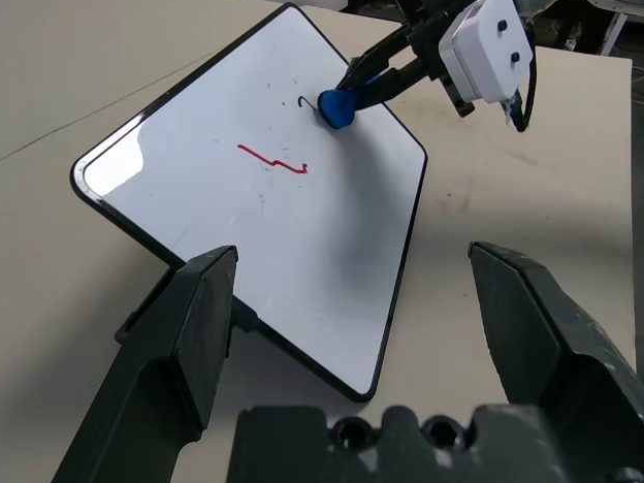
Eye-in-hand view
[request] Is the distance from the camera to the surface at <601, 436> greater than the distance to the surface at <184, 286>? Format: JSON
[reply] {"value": false}
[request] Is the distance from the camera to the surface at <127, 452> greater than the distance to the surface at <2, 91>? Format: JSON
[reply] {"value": false}
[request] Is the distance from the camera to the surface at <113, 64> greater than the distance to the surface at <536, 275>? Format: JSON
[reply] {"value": true}
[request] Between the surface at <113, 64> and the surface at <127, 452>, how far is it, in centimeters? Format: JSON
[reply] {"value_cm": 63.7}
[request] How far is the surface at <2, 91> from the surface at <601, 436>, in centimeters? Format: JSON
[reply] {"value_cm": 66.2}
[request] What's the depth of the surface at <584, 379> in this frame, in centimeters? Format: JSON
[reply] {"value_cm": 7.5}
